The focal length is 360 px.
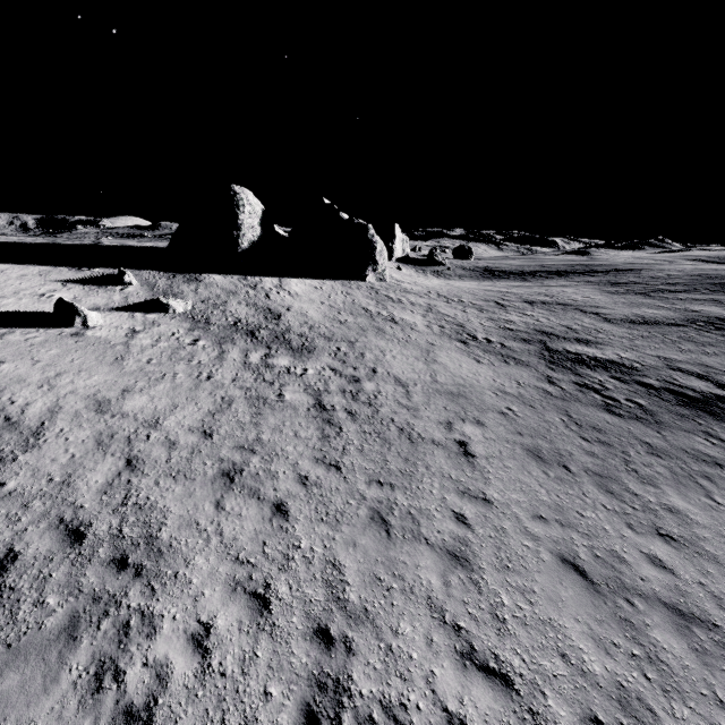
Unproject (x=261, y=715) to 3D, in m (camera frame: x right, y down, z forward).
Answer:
(-1.41, 4.91, 5.04)

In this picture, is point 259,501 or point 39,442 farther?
point 39,442

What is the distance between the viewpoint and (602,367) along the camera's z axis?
62.1 feet

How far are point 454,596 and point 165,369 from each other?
13.2 meters

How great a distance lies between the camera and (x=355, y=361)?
58.8 ft

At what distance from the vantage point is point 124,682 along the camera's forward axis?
5.22 m

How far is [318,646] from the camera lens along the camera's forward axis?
19.4 feet

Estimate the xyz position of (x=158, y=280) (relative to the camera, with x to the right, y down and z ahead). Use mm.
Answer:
(-14119, -5671, 25031)

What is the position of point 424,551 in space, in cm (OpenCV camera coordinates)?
(133, 407, 783)

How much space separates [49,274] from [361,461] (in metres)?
23.7

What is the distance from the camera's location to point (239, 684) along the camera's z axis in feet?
17.5

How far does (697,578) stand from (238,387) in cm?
1403

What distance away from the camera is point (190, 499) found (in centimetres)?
864

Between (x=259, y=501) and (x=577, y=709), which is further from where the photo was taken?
(x=259, y=501)

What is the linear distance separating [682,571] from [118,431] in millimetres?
14498

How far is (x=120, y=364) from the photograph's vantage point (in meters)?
14.5

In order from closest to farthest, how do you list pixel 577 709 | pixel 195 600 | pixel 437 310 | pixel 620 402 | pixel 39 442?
pixel 577 709, pixel 195 600, pixel 39 442, pixel 620 402, pixel 437 310

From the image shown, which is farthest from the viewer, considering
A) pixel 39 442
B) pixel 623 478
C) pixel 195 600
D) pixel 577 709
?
pixel 623 478

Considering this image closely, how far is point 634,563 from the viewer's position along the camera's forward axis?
307 inches

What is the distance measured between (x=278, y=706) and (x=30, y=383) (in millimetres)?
12938

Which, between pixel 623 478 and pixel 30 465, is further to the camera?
pixel 623 478

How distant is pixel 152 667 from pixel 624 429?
14.9 metres

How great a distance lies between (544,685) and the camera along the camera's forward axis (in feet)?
18.4
